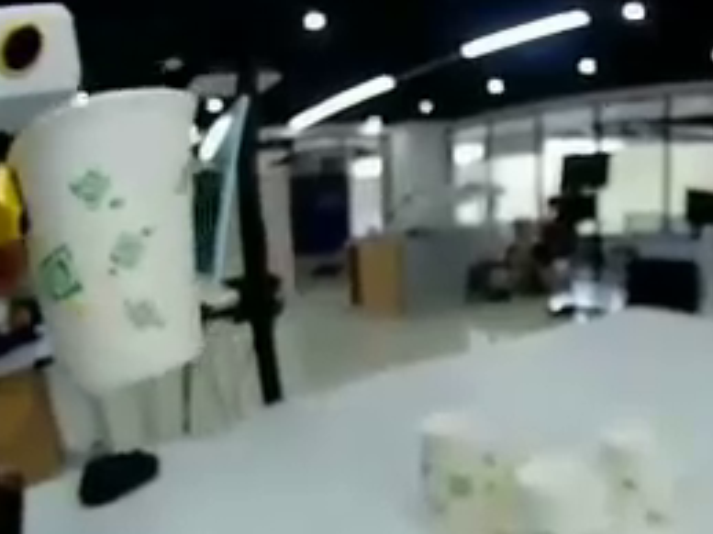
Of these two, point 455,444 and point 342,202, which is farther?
point 342,202

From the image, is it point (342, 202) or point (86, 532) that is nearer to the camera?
point (86, 532)

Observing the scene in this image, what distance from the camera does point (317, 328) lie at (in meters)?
5.343

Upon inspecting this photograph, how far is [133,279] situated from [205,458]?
1.627 ft

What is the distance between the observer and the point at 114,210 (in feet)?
0.529

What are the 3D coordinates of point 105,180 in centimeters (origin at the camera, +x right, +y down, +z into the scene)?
(-7.4, -2.9, 15.9)

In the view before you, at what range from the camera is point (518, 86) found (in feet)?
19.137

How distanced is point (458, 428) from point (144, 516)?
12.27 inches

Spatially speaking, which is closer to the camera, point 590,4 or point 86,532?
point 86,532

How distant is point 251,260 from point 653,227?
17.465 feet

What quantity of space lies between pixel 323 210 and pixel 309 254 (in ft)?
1.585

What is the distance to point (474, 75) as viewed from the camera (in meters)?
5.951

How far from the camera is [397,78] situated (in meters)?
5.760

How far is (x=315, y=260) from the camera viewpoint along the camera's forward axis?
20.610 feet

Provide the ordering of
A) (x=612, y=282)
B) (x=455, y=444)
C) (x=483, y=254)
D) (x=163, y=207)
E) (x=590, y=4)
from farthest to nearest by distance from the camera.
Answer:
(x=483, y=254) → (x=612, y=282) → (x=590, y=4) → (x=455, y=444) → (x=163, y=207)

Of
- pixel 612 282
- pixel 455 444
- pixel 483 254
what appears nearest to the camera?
pixel 455 444

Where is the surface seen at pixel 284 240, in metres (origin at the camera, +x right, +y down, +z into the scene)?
(-0.777, -0.301, 6.299)

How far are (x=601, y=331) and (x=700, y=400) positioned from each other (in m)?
0.395

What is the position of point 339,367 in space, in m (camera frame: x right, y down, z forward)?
(-0.117, 0.679, 3.993)

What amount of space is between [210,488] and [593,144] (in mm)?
5841

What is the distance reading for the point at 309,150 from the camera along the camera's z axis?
247.17 inches

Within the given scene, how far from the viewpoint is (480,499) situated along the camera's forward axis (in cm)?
36.6

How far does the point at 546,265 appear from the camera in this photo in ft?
18.276
